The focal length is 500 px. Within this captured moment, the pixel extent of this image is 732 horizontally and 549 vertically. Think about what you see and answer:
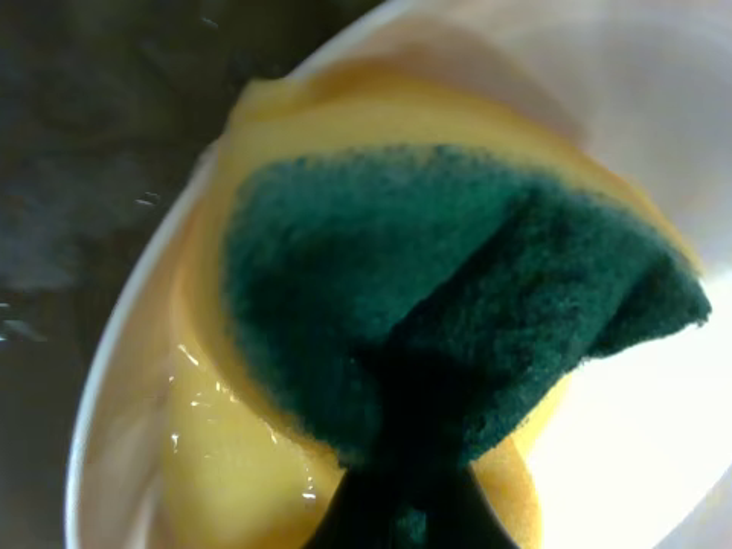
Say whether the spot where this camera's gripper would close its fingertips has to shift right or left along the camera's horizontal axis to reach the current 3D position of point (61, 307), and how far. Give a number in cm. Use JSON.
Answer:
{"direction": "left", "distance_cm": 5.6}

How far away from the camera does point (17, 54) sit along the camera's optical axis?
69mm

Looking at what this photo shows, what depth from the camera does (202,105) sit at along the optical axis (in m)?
0.076

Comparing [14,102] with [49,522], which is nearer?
[14,102]

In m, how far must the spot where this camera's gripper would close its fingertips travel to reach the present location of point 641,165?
0.074

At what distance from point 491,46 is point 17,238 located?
0.079 metres

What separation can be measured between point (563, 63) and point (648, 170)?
3.1cm

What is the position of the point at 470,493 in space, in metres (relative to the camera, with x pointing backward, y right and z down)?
(-0.068, 0.015, 0.030)

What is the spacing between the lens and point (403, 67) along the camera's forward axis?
8.0cm

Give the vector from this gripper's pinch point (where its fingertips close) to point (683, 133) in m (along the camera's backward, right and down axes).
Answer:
(0.000, 0.056, -0.063)

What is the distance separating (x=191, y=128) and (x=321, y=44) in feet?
0.076

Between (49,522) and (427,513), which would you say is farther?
(49,522)

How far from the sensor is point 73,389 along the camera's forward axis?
0.086 m

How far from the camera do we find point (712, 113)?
0.310 feet

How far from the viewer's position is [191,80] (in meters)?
0.075

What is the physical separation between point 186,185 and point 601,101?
0.074 m

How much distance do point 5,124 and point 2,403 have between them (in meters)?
0.044

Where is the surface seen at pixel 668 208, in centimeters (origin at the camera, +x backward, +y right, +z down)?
(-10.1, 6.6, -1.4)

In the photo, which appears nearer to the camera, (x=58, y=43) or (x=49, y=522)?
(x=58, y=43)

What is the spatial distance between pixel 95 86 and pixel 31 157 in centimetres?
1.4

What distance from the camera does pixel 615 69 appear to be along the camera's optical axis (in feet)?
0.282

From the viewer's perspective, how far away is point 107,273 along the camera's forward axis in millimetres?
80

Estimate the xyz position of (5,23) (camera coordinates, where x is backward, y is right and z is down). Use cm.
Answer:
(-6.8, -4.6, -3.2)

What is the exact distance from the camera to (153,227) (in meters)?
0.079
